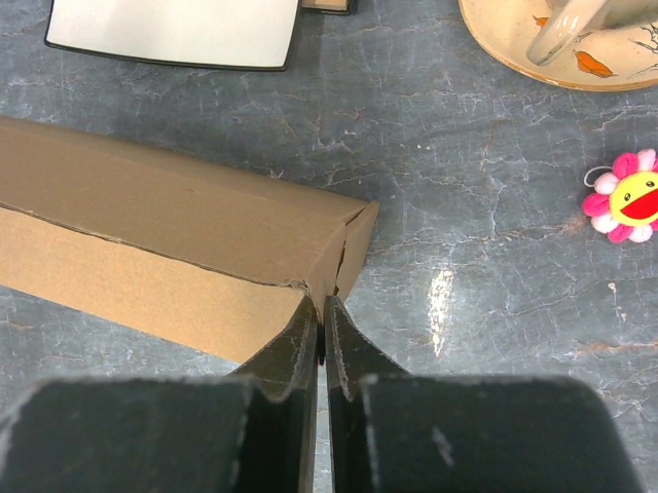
1. In this picture, how far from the camera is the surface at column 428, row 130?
(a) 642 millimetres (b) 163 millimetres (c) 323 millimetres
(c)
2. The surface at column 387, row 280 and the surface at column 152, row 49: distance?
(a) 271 millimetres (b) 407 millimetres (c) 610 millimetres
(a)
3. what depth is the surface at column 139, row 119 at
(a) 367 millimetres (b) 181 millimetres
(a)
4. From the surface at column 139, row 119, how far is the surface at column 559, row 328?
(a) 93 millimetres (b) 405 millimetres (c) 195 millimetres
(b)
5. How big is the depth gap between the surface at column 559, row 328 and the surface at column 284, row 337?
(a) 370 millimetres (b) 633 millimetres (c) 217 millimetres
(c)
6. Using depth, how far is the surface at column 442, row 229 from the surface at column 284, row 337?
(a) 252 millimetres (b) 411 millimetres (c) 670 millimetres (d) 1092 millimetres
(a)
7. The surface at column 387, row 280 closer than 800 millimetres to the lens?
(a) Yes (b) No
(a)
